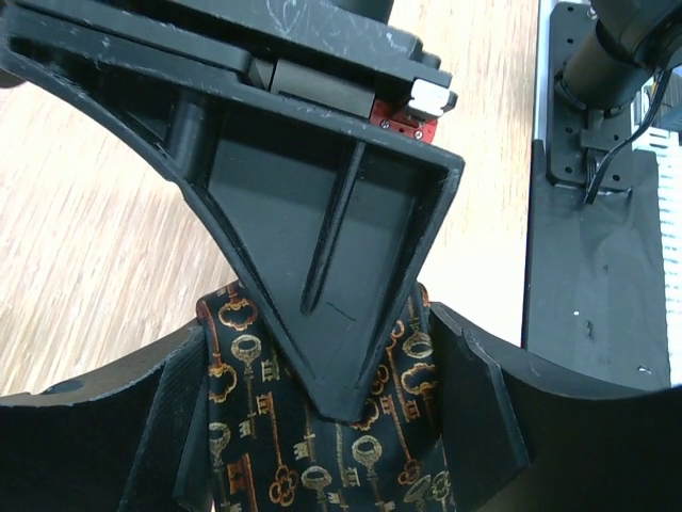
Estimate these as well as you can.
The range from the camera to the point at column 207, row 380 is 110 mm.
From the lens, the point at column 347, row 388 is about 117 mm away.
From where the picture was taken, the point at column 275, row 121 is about 99 mm away.
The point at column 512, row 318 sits 321 mm from the camera.
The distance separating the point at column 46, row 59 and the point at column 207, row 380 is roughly 81 mm.
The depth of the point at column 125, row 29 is 81 mm.
